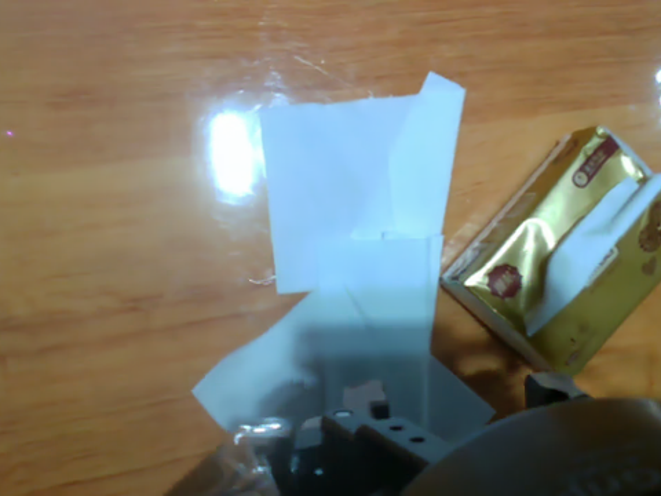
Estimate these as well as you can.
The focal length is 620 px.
How far would I have to move to get from pixel <190, 295> to pixel <547, 168> in a straight line? Measure in mm. Answer in a sentence.
Measured in 3D, the distance from pixel <190, 295> to pixel <547, 168> is 229mm.
How far away from the viewer does the flat sheets at <351, 179> sit? Measure in mm. Answer in a sentence.
The flat sheets at <351, 179> lies at roughly 390mm from the camera.
Give the pixel coordinates of a napkin.
<585, 258>
